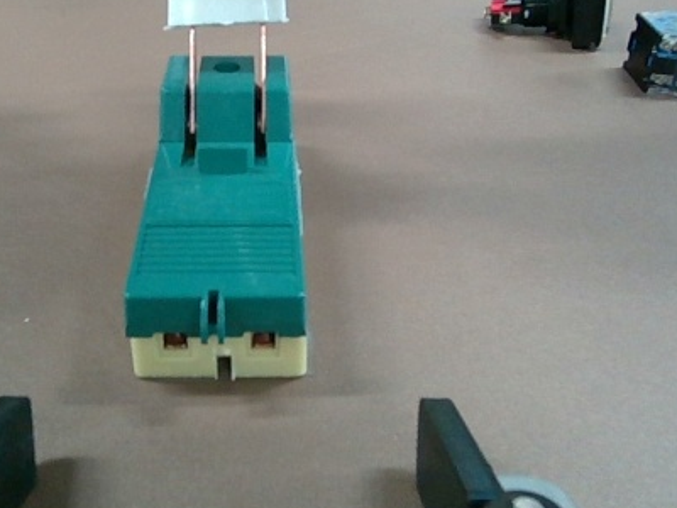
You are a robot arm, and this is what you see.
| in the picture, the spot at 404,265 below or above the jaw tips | above |
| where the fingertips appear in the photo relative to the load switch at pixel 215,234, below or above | below |
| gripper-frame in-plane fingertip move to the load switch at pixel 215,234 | 0.1 inches to the left and 2.0 inches up |
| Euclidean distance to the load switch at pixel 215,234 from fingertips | 2.0 inches |
